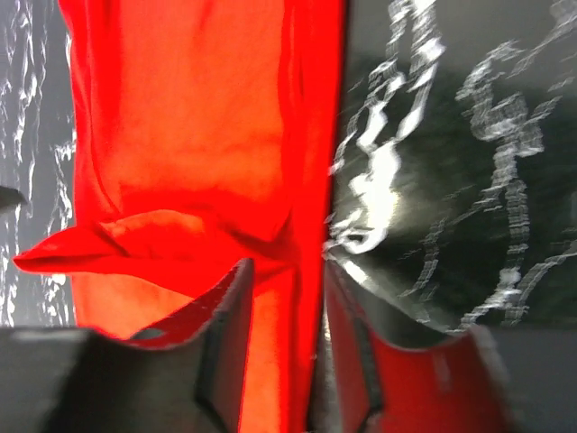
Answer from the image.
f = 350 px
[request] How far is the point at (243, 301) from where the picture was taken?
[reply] About 4.6 inches.
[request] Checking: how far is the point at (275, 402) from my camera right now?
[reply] Maybe 7.2 inches.
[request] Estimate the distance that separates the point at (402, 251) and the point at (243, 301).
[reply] Best guess: 2.9 inches.
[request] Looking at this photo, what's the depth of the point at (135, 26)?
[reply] About 9.2 inches from the camera.
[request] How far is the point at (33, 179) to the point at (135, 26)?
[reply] Roughly 10.1 inches in a straight line.
